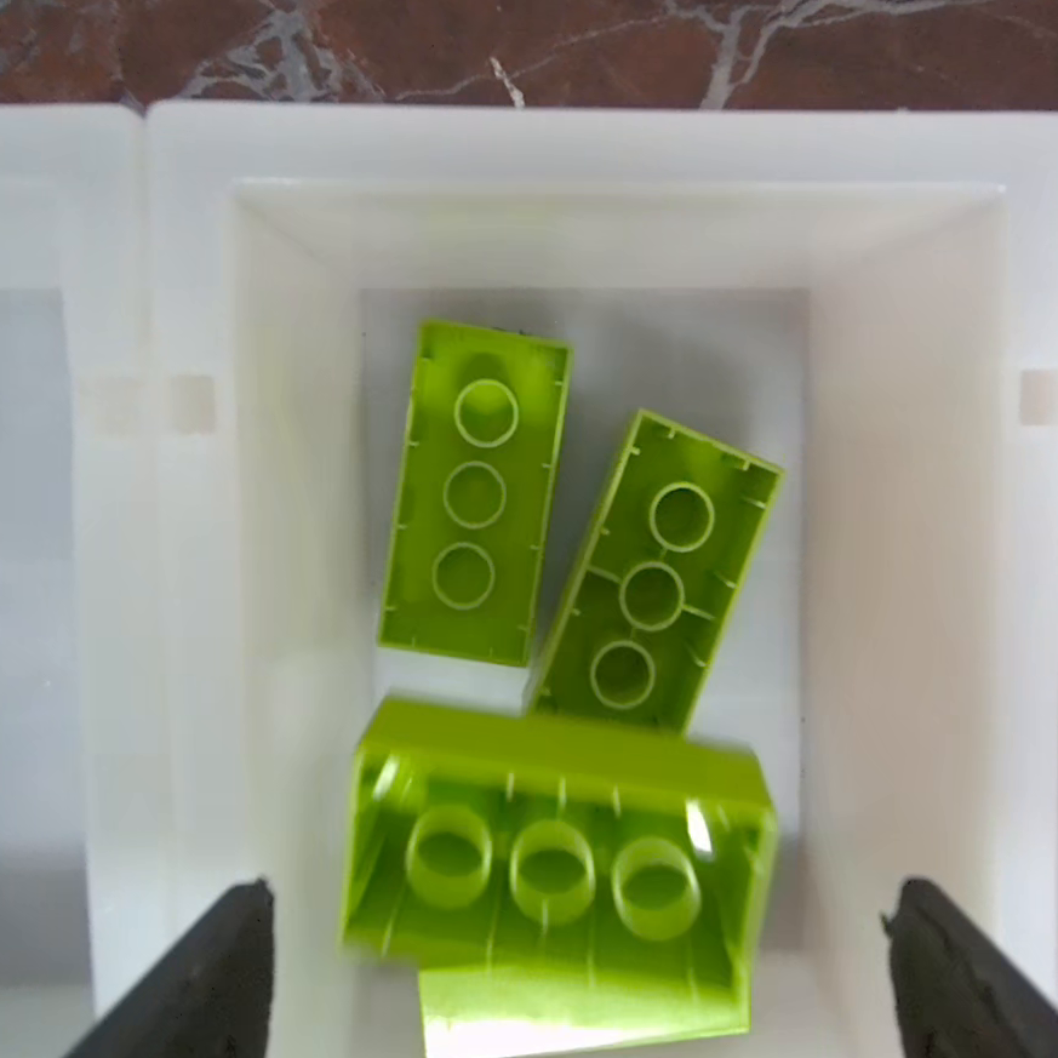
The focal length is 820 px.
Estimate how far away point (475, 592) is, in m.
0.17
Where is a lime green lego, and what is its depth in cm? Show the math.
Position in the image: (491, 378)
Opposite edges: (452, 654), (497, 332)
Apparent size = sqrt((497 - 452)^2 + (654 - 332)^2) = 325 px
Physical size ≈ 6.3 cm
Distance = focal length * physical size / apparent size = 820 * 6.3 / 325 = 15.9 cm
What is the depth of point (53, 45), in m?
0.17
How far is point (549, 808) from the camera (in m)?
0.14
